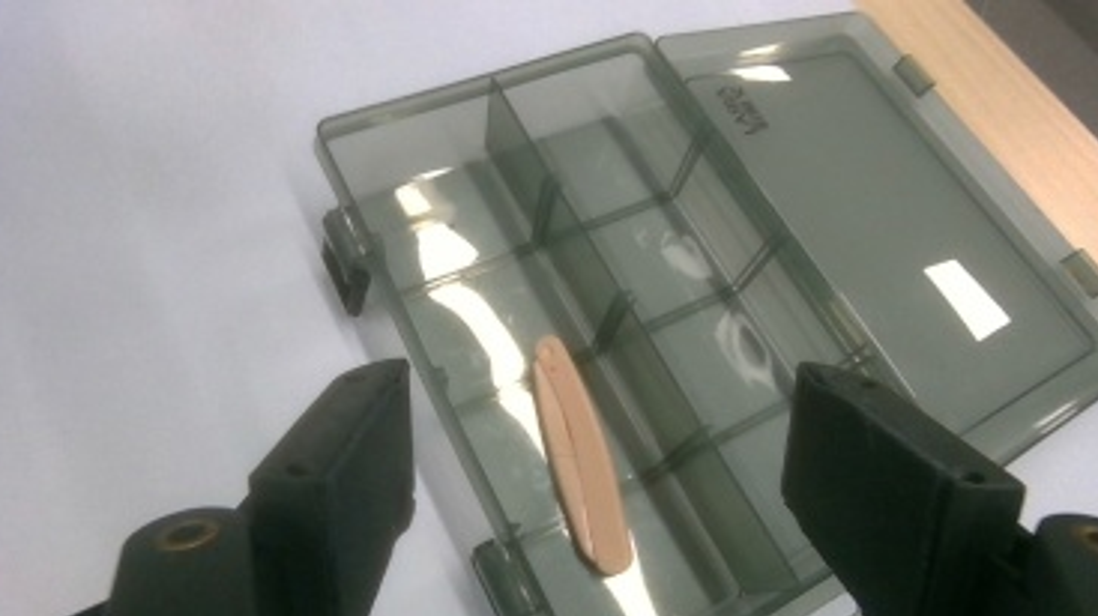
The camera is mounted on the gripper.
Prompt: Length of the wooden stick (longest side)? No need to be exact.
Response: 81 mm.

Prompt: I'm about to grab the wooden stick. How wide is it? No need to be exact.
Response: 20 mm.

Prompt: Could you check which is nearer to the camera, the wooden stick or the box lid?
Response: The wooden stick.

